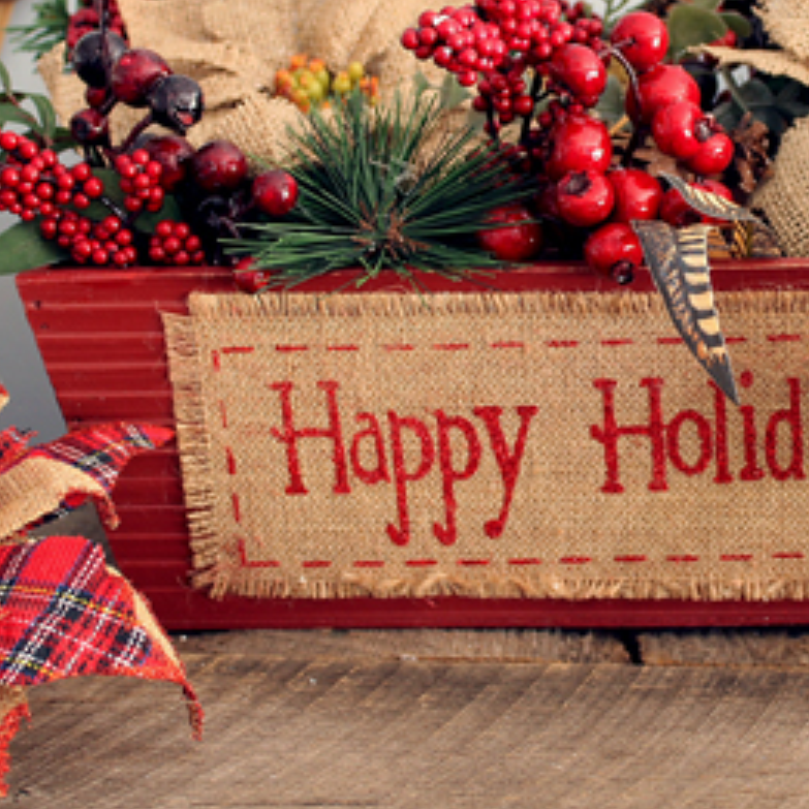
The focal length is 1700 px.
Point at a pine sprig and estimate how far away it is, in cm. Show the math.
Position in the image: (382, 196)
Endpoints: (227, 243), (506, 168)
Size in the image = √((506 - 227)² + (243 - 168)²) = 289 px
True size ≈ 9.3 cm
Distance = focal length · true size / size in the image = 1700 · 9.3 / 289 = 54.7 cm
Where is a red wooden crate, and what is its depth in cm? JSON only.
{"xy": [150, 491], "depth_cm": 56.4}
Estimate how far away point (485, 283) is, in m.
0.543
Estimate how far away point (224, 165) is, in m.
0.548
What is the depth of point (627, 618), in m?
0.565
